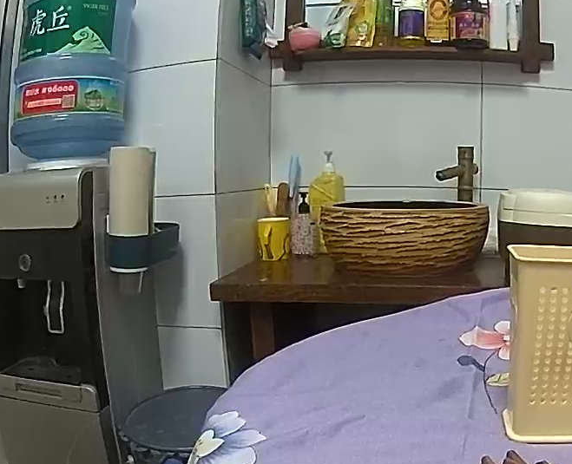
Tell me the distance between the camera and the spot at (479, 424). It's about 16.1 inches away.
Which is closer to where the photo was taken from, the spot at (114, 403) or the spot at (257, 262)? The spot at (114, 403) is closer.
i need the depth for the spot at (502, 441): It's 14.9 inches away.
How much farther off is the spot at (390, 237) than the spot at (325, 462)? It's 26.3 inches deeper.
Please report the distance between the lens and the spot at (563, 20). Estimated at 50.4 inches.
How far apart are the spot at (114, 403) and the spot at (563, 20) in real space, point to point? It's about 58.7 inches.
